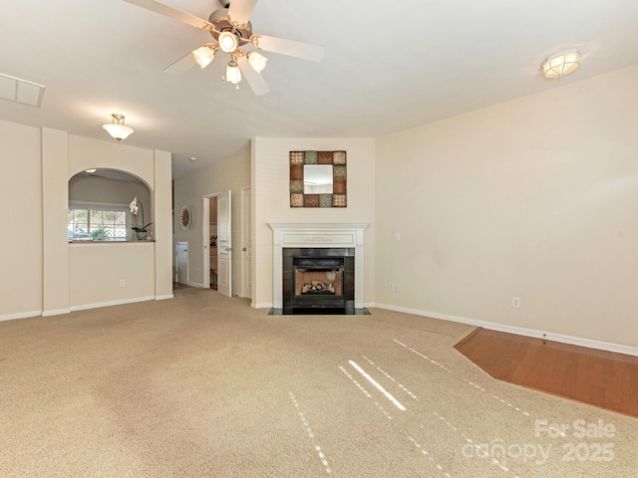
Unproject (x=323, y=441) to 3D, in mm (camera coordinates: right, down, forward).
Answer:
(25, 1123, 1569)

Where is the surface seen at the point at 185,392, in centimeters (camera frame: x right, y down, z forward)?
(-96, 111, 205)

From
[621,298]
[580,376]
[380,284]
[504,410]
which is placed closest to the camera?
[504,410]

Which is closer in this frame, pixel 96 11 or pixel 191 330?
pixel 96 11

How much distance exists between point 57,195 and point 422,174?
539cm

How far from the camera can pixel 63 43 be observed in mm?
2246

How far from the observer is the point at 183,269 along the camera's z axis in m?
7.13

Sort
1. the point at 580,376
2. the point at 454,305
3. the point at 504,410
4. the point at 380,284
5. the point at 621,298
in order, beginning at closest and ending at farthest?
1. the point at 504,410
2. the point at 580,376
3. the point at 621,298
4. the point at 454,305
5. the point at 380,284

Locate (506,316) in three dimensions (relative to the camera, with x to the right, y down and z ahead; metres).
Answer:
(2.26, 0.93, 3.42)

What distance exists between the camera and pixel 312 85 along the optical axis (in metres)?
2.90

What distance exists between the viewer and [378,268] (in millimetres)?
4551

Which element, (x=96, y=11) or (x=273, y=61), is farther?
(x=273, y=61)

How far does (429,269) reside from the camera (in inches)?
159

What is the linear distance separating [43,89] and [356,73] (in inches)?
127

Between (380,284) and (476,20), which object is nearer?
(476,20)

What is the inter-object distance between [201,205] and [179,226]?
1.34 metres

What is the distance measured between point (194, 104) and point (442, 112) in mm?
3037

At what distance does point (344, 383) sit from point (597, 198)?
123 inches

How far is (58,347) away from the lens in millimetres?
2906

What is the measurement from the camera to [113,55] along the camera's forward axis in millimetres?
2400

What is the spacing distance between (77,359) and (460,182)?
4630 mm

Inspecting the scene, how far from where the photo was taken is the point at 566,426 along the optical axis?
5.55 ft

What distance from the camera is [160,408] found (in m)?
1.86
